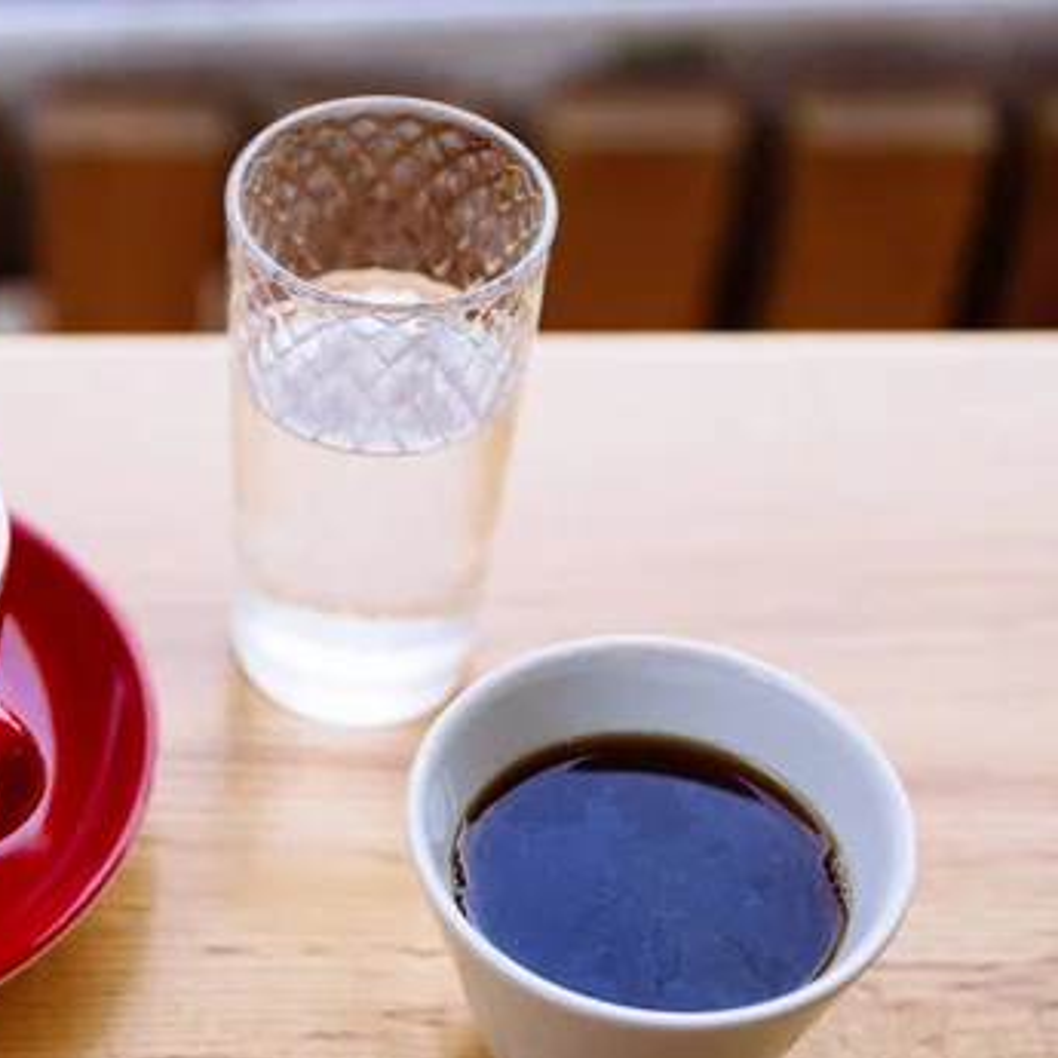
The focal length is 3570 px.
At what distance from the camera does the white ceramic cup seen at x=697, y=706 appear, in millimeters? 659 mm
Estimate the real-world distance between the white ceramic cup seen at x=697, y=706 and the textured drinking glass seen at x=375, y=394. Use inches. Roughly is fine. 4 in
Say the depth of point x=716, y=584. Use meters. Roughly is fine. 0.75 m
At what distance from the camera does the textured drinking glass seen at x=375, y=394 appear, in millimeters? 692 mm
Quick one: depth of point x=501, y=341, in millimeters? 677 mm
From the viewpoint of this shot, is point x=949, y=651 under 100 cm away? yes
